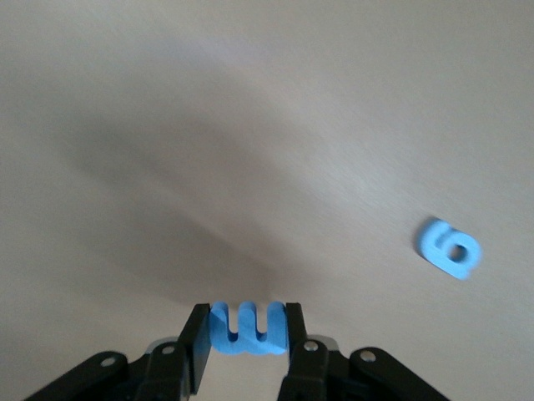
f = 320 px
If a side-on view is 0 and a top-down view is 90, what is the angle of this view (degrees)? 80°
